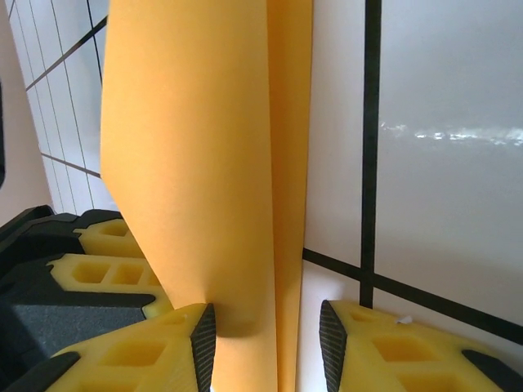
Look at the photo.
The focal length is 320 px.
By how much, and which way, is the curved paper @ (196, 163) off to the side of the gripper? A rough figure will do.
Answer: left: 20 mm
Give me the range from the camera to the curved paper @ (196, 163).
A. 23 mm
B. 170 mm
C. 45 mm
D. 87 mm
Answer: D.
